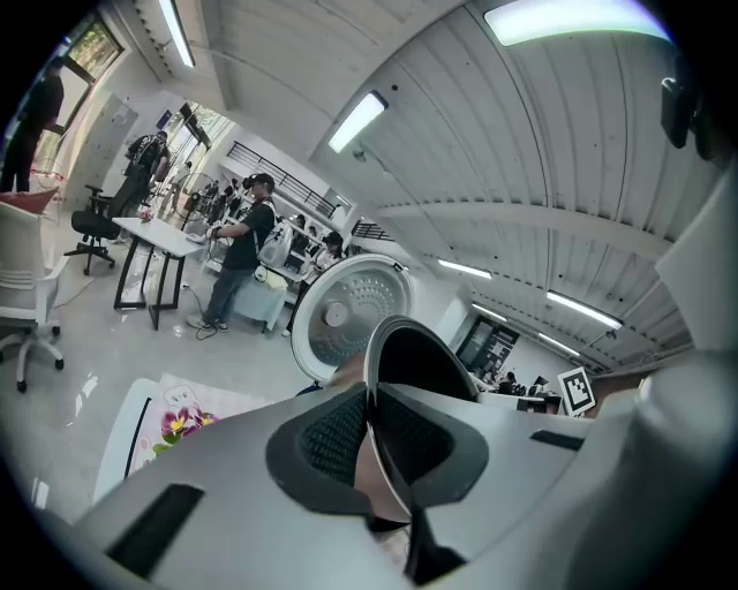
Operator: Estimate the distance between the camera and the spot at (328, 369). (Unit: meters) Digits only.
Robot: 0.32
Operator: Pick the nearer of the spot at (397, 393) and the spot at (264, 209).
Robot: spot at (397, 393)
Operator: Find the distance between the spot at (397, 393) and the spot at (238, 386). (Unit: meters) Digits only.
Robot: 1.62
